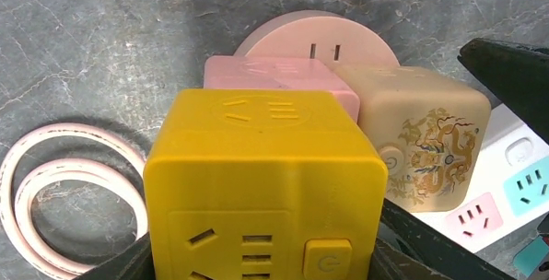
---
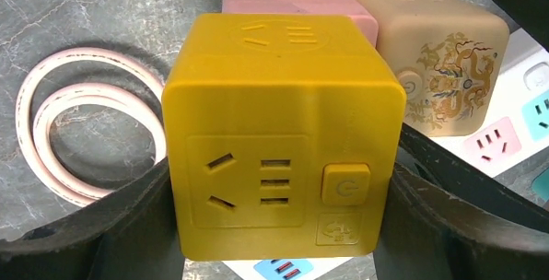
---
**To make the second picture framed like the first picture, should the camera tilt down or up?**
up

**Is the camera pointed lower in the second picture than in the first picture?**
yes

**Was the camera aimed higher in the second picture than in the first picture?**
no

